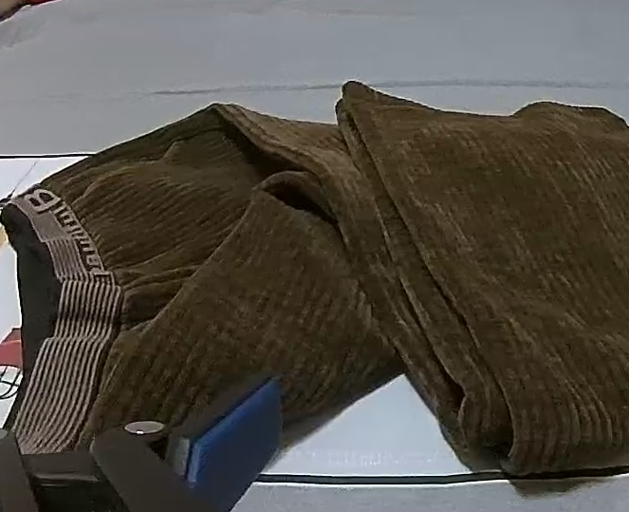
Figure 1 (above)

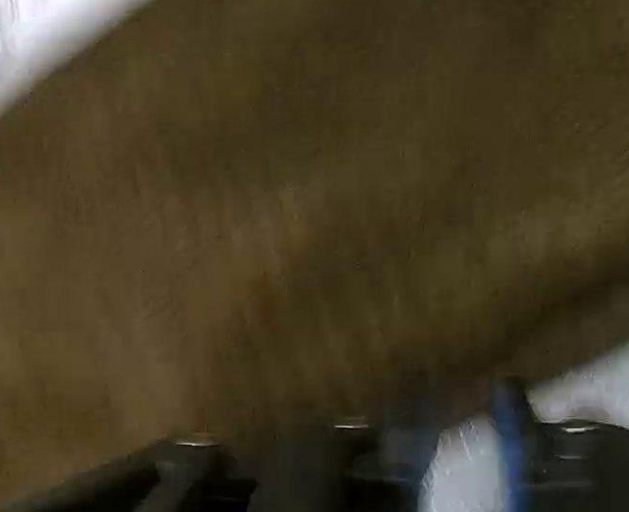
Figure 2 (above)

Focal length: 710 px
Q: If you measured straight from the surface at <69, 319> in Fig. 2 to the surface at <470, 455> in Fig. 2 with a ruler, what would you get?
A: 14.9 cm
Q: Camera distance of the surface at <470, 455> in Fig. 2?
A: 20.1 cm
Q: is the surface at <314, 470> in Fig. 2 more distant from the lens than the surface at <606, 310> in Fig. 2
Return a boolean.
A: false
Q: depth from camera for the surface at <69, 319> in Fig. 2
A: 25.2 cm
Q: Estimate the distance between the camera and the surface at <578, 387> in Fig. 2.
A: 19.7 cm
